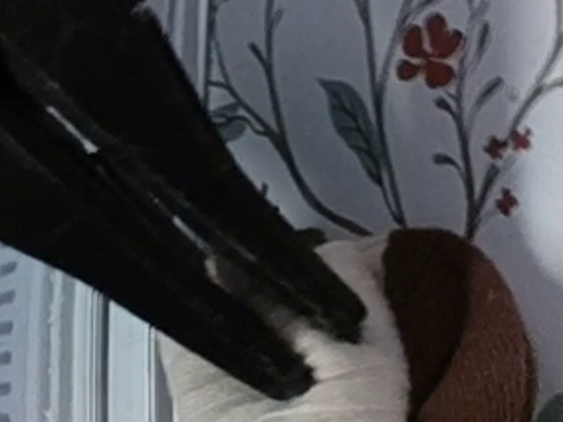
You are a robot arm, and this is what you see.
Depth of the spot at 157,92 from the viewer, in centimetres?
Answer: Close to 8.1 cm.
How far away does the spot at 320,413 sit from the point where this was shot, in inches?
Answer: Roughly 3.3 in.
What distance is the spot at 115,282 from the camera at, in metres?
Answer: It's 0.083 m away.
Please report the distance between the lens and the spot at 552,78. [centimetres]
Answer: Roughly 10.9 cm from the viewpoint.
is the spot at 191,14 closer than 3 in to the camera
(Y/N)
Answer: N.
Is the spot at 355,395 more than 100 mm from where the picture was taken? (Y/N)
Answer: N.
